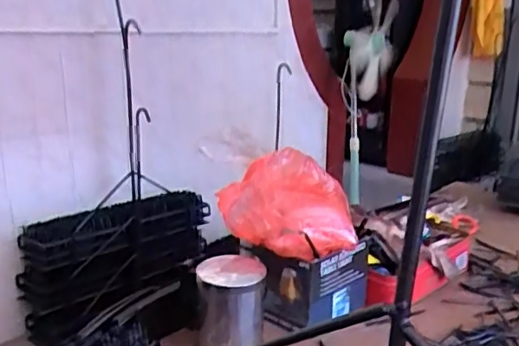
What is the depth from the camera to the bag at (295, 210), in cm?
78.3
